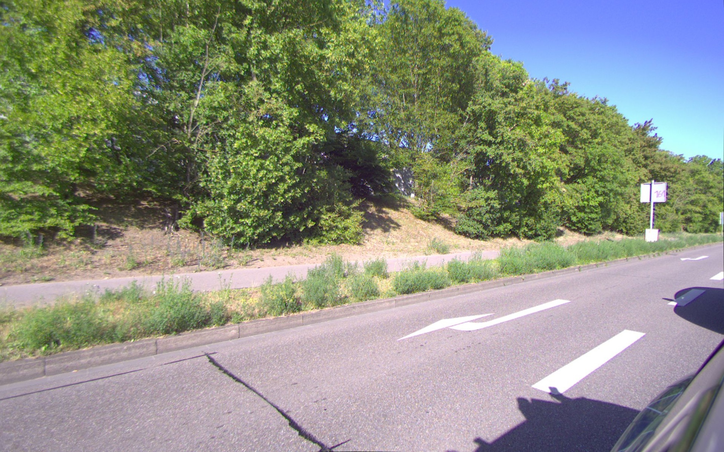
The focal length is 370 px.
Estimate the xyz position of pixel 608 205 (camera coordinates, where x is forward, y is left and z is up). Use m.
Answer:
(27.50, -18.49, 1.13)

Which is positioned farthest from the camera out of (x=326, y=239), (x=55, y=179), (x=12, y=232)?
(x=326, y=239)

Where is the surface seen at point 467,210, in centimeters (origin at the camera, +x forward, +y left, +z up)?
(1888, -555, 56)

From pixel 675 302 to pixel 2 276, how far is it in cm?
1265

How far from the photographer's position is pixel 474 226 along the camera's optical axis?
18158mm

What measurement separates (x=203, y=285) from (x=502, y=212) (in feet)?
49.1

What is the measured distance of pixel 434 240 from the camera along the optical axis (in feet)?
51.0

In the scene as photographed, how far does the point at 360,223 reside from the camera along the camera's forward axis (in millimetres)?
15241

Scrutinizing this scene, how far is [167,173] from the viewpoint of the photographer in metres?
10.2

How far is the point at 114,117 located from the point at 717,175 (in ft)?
252

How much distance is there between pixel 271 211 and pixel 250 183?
1.04 meters

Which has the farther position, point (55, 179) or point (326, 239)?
point (326, 239)

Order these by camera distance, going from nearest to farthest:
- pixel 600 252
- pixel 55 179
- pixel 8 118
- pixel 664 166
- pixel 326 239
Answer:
pixel 8 118 → pixel 55 179 → pixel 326 239 → pixel 600 252 → pixel 664 166

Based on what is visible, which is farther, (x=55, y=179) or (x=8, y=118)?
(x=55, y=179)

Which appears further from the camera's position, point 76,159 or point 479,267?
point 479,267

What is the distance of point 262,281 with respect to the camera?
769 cm

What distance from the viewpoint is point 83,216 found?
8.61 m

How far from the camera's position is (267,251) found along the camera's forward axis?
10766 mm

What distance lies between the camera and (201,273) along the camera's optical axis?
27.4 ft

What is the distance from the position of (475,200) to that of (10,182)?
16.2m

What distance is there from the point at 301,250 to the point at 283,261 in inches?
45.8

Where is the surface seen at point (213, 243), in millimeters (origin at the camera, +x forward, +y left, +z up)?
(9217, 3522, -516)

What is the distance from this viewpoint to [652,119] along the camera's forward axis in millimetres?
38201
